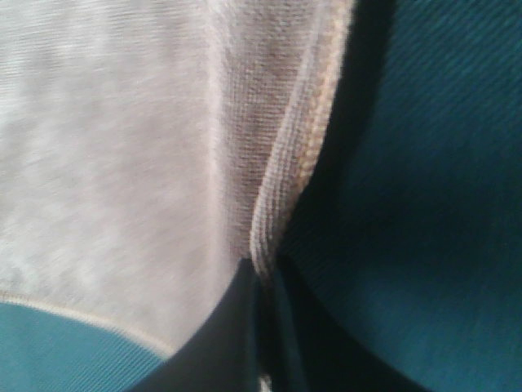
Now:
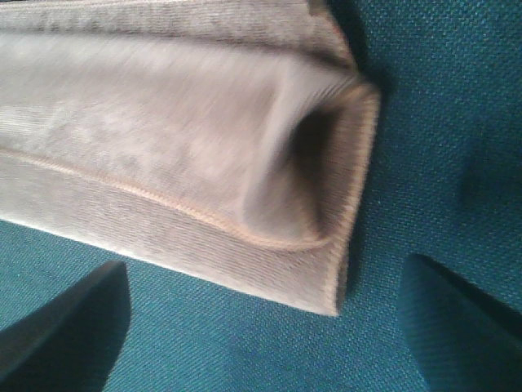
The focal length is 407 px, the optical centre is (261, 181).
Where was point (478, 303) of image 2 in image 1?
on the gripper
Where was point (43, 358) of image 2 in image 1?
on the gripper
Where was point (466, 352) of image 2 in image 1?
on the gripper
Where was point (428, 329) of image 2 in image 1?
on the gripper
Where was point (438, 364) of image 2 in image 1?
on the gripper
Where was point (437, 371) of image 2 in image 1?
on the gripper
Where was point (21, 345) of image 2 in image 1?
on the gripper
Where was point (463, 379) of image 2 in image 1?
on the gripper
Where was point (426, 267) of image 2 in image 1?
on the gripper
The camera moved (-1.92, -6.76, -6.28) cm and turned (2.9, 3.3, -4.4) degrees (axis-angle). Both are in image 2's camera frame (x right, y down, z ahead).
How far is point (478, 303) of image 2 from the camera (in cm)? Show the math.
Same point in image 1: it moves with the camera, so can't triangulate
Depth ~ 8.9 cm
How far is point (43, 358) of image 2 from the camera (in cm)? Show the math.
Same point in image 1: it moves with the camera, so can't triangulate
Depth ~ 7.6 cm
